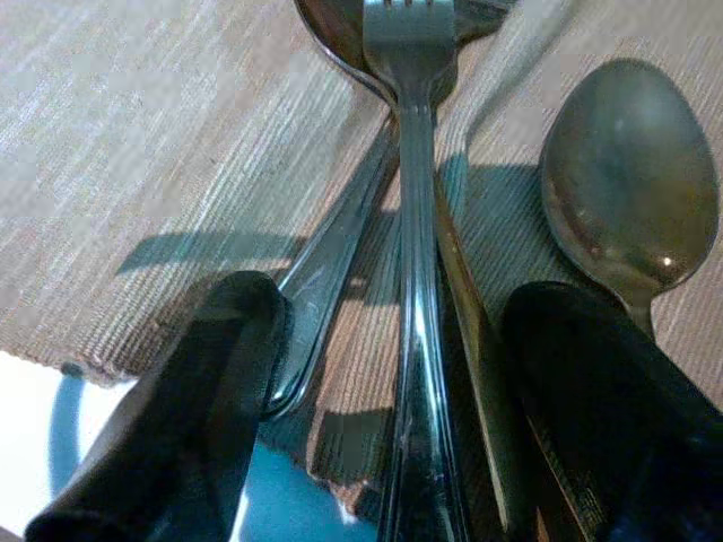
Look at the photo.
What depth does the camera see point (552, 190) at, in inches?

4.1 inches.

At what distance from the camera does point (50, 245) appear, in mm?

110 millimetres.

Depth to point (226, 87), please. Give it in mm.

129 millimetres.

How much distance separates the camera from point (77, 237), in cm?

11.0 centimetres.

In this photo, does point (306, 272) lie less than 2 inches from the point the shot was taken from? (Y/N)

N.

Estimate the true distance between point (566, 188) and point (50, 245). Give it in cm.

12.3 centimetres.

